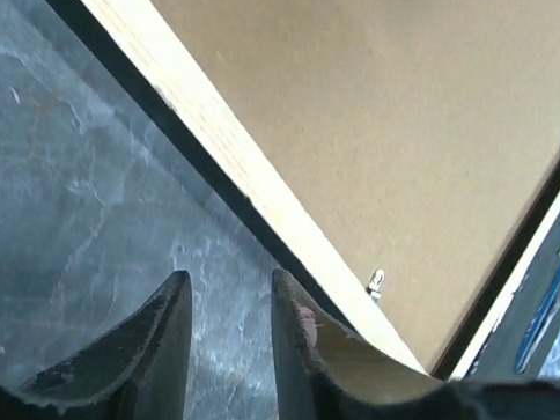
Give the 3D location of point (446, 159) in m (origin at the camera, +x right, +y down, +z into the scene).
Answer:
(0.081, -0.025, 0.253)

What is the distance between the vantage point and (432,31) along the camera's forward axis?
22.5 centimetres

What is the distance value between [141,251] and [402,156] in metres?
0.125

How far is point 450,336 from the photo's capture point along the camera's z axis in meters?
0.302

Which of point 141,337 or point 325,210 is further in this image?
point 325,210

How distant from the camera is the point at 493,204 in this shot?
0.297m

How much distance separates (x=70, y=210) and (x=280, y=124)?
3.00 inches

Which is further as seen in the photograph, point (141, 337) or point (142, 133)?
point (142, 133)

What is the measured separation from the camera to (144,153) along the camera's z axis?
0.155m

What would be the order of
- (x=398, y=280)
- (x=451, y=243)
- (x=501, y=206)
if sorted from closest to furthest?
(x=398, y=280) → (x=451, y=243) → (x=501, y=206)

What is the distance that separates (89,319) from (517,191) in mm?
264

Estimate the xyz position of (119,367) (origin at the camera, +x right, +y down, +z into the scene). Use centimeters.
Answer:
(-2.6, 2.5, 7.8)

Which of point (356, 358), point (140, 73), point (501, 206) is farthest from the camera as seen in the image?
point (501, 206)

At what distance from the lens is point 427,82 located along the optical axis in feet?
0.752

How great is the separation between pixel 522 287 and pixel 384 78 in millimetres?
243

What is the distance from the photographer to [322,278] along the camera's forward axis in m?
0.196

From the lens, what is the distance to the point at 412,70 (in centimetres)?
22.0

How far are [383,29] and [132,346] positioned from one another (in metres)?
0.164

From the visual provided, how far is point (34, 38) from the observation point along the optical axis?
12.6 centimetres

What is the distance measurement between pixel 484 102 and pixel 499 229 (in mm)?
84

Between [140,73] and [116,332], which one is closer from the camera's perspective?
[116,332]

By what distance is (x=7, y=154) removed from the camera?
0.128 meters

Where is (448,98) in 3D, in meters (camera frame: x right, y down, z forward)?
(0.078, -0.052, 0.242)
